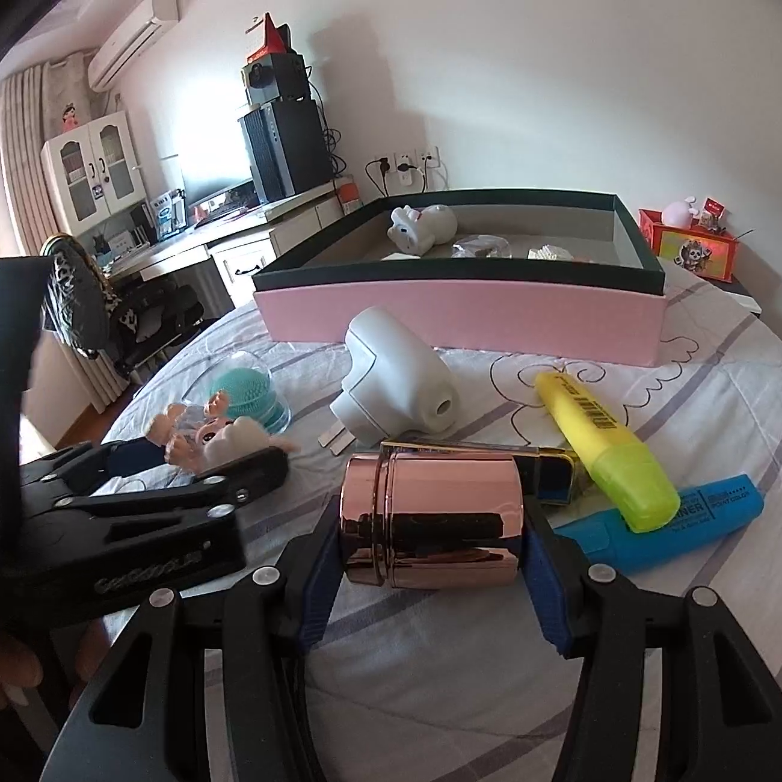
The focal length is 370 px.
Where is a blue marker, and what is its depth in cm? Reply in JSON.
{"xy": [716, 509], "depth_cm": 10.5}
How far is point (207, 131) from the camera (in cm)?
103.7
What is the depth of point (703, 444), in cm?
14.0
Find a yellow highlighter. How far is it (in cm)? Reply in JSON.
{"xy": [619, 462], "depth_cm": 11.4}
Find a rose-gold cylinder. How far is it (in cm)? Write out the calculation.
Position in the image: (422, 520)
Endpoints: (340, 521), (522, 519)
Span in pixels = √((522 - 340)² + (521 - 519)²) = 182 px
Real span ≈ 5.0 cm
Distance = focal length · real span / span in pixels = 370 · 5.0 / 182 = 10.2 cm
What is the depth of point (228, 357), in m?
0.27
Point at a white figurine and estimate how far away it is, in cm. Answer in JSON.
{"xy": [415, 231], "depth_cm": 32.8}
